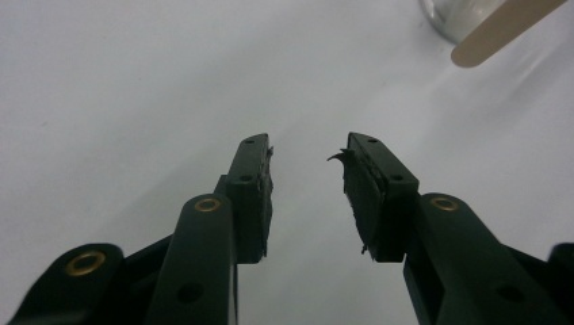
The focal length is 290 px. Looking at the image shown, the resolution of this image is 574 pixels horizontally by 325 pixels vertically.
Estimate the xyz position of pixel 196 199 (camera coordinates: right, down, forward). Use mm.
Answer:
(-24, 10, 78)

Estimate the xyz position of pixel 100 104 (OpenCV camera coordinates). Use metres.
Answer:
(-0.103, -0.032, 0.161)

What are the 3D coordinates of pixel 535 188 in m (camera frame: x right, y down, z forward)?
(0.162, 0.017, 0.190)

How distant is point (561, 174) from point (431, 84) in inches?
4.15

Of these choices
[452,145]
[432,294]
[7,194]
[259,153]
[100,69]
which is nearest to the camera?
[432,294]

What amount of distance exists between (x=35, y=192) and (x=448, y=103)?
245 mm

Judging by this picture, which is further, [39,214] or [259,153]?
[39,214]

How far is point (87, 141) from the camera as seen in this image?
0.156 meters

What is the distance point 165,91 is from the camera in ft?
0.551

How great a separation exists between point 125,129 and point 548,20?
1.005 feet

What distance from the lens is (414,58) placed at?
0.197 m

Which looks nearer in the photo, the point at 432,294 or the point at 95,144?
the point at 432,294

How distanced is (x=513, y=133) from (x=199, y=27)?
0.216 metres

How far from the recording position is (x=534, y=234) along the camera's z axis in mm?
183

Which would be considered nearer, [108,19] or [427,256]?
[427,256]

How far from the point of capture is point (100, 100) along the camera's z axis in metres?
0.162

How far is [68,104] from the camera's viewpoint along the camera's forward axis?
0.521 ft

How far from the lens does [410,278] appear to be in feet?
0.242

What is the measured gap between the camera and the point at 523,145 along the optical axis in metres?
0.195

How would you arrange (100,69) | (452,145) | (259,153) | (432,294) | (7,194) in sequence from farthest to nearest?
1. (452,145)
2. (100,69)
3. (7,194)
4. (259,153)
5. (432,294)

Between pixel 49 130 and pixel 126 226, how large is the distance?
0.067 meters

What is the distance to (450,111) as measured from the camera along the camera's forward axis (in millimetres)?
192
